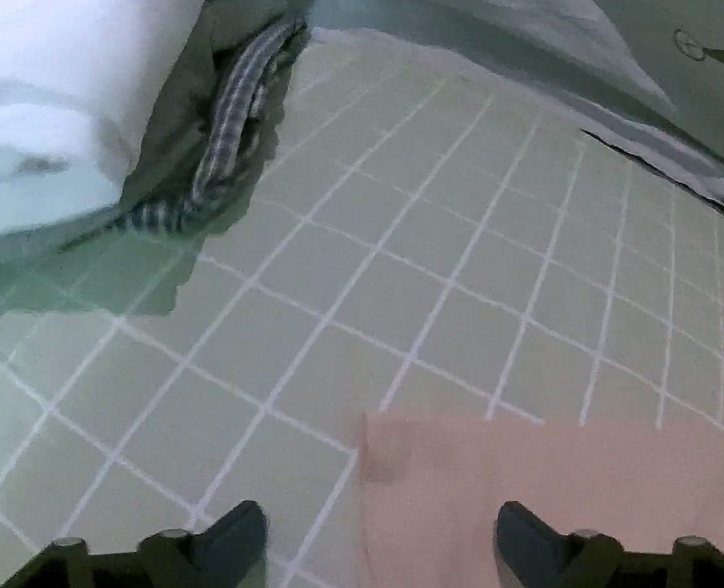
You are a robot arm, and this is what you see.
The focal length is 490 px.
Tell me the distance from the viewpoint to pixel (315, 17).
A) 0.158 m
B) 0.249 m
C) 0.393 m
D) 0.620 m
C) 0.393 m

From where this photo was taken, how far away is the green checked mat at (382, 260)?
A) 0.362 m
B) 0.220 m
B) 0.220 m

From this vantage point, how far off is pixel (571, 353)?
A) 0.197 m
B) 0.091 m
C) 0.425 m
A) 0.197 m

How much farther from the viewer is pixel (651, 101) than pixel (431, 263)?
A) 0.149 m
B) 0.078 m
C) 0.539 m
D) 0.283 m
B) 0.078 m

